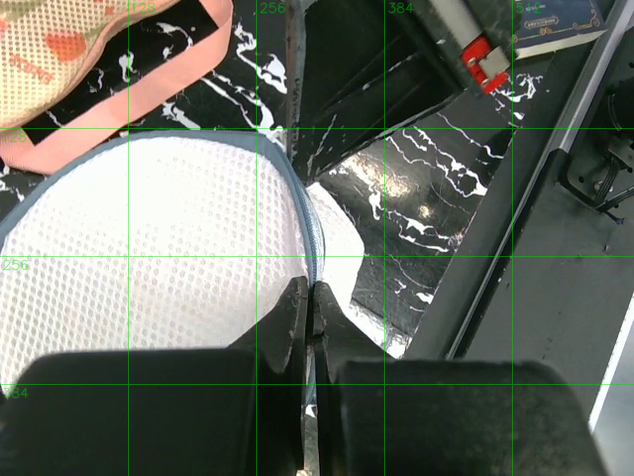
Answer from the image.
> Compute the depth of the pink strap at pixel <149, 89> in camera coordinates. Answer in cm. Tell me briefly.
27.5 centimeters from the camera.
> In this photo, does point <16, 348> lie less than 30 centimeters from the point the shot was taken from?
Yes
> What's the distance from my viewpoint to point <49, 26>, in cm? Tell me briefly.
Point <49, 26> sits about 23.5 centimeters away.
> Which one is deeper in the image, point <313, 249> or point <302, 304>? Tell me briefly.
Point <313, 249> is the more distant one.
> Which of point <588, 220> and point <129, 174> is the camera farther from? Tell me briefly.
That's point <588, 220>.
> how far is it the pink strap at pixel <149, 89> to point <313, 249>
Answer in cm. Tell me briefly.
It comes to 20.7 centimeters.
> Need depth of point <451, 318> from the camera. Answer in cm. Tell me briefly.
I'd say 30.5 centimeters.
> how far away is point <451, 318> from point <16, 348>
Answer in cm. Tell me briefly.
Somewhere around 27.4 centimeters.
